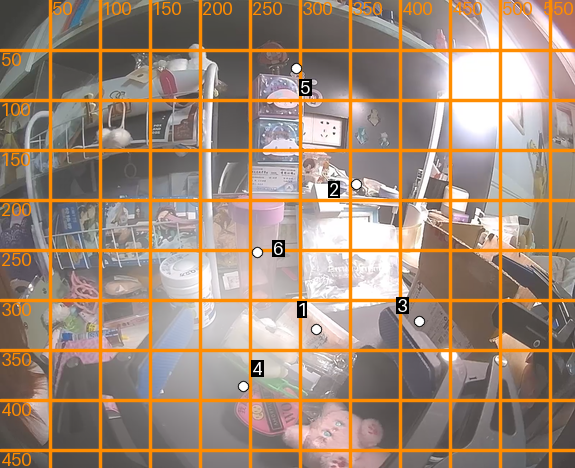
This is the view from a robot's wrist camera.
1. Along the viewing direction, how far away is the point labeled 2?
About 476 millimetres.
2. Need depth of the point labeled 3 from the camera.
Somewhere near 253 millimetres.
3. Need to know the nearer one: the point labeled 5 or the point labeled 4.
The closer one is the point labeled 4.
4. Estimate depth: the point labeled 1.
Looks like 276 millimetres.
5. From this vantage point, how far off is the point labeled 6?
300 millimetres.
